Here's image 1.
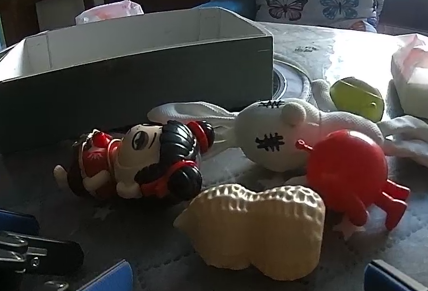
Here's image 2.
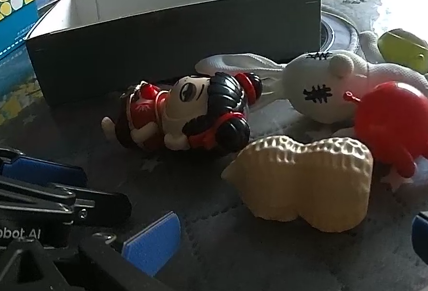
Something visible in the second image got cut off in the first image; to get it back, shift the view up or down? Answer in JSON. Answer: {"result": "down"}
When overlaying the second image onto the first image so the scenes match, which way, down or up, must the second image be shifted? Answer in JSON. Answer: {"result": "down"}
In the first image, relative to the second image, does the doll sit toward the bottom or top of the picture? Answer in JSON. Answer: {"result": "bottom"}
